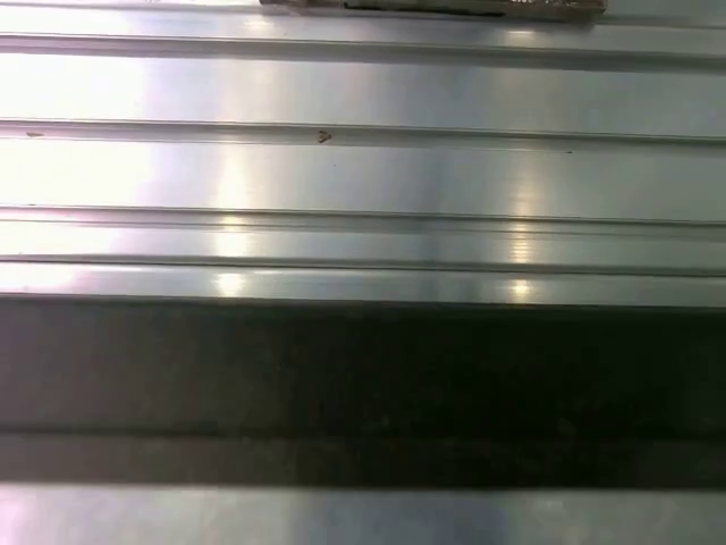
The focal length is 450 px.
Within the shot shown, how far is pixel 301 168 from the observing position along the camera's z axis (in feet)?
0.69

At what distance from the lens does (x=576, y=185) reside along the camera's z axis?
0.21 metres

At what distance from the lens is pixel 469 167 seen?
211mm

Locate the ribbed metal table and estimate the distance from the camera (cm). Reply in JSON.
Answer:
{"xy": [363, 170], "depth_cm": 21.1}

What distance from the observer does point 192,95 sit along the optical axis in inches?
8.28

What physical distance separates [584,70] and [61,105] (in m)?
0.25

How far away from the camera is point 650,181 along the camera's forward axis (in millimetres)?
210

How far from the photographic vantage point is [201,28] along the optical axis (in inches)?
8.25

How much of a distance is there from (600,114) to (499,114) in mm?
48

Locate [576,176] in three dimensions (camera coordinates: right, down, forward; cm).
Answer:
(10.2, -4.7, 21.1)

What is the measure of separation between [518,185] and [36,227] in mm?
224

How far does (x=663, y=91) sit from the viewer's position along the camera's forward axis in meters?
0.21

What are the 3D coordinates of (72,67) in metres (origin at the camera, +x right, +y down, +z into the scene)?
(-0.136, -0.099, 0.209)

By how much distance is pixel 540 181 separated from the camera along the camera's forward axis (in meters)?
0.21

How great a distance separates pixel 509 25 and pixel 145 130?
17.9cm
